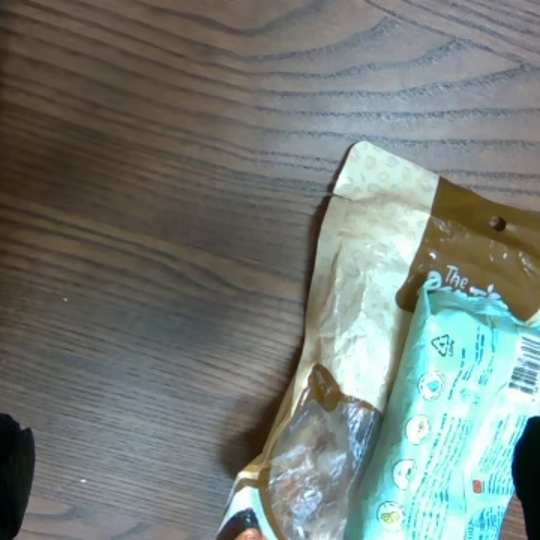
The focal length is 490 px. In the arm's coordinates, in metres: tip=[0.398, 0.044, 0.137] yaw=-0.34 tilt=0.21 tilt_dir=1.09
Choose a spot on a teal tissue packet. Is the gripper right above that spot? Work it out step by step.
Teal tissue packet: at (480, 359)
Spot straight below the gripper: (246, 266)
Error right in the image ≈ 0.099 m
Error up in the image ≈ -0.030 m
Image right, in the arm's axes = (cos(yaw), sin(yaw)) = (cos(-0.34), sin(-0.34)) = (0.943, -0.333)
Image up, in the arm's axes = (-sin(yaw), cos(yaw)) = (0.333, 0.943)
Move = error right × image right + error up × image up = 0.099 × (0.943, -0.333) + (-0.030) × (0.333, 0.943) = (0.083, -0.061) m
Target = tip + move = (0.398, 0.044) + (0.083, -0.061) = (0.481, -0.017) m
Distance to move = √(0.083² + (-0.061)²) = 0.103 m
Lined up (within 0.02 m)? 0.103 ≥ 0.02, so no
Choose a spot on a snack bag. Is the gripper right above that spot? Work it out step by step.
Snack bag: at (413, 231)
Spot straight below the gripper: (246, 266)
Error right in the image ≈ 0.072 m
Error up in the image ≈ 0.020 m
Image right, in the arm's axes = (cos(yaw), sin(yaw)) = (cos(-0.34), sin(-0.34)) = (0.943, -0.333)
Image up, in the arm's axes = (-sin(yaw), cos(yaw)) = (0.333, 0.943)
Move = error right × image right + error up × image up = 0.072 × (0.943, -0.333) + 0.020 × (0.333, 0.943) = (0.075, -0.005) m
Target = tip + move = (0.398, 0.044) + (0.075, -0.005) = (0.473, 0.039) m
Distance to move = √(0.075² + (-0.005)²) = 0.075 m
Lined up (within 0.02 m)? 0.075 ≥ 0.02, so no
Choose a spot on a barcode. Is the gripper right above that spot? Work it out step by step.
Barcode: at (530, 362)
Spot straight below the gripper: (246, 266)
Error right in the image ≈ 0.124 m
Error up in the image ≈ -0.033 m
Image right, in the arm's axes = (cos(yaw), sin(yaw)) = (cos(-0.34), sin(-0.34)) = (0.943, -0.333)
Image up, in the arm's axes = (-sin(yaw), cos(yaw)) = (0.333, 0.943)
Move = error right × image right + error up × image up = 0.124 × (0.943, -0.333) + (-0.033) × (0.333, 0.943) = (0.106, -0.072) m
Target = tip + move = (0.398, 0.044) + (0.106, -0.072) = (0.504, -0.028) m
Distance to move = √(0.106² + (-0.072)²) = 0.128 m
Lined up (within 0.02 m)? 0.128 ≥ 0.02, so no
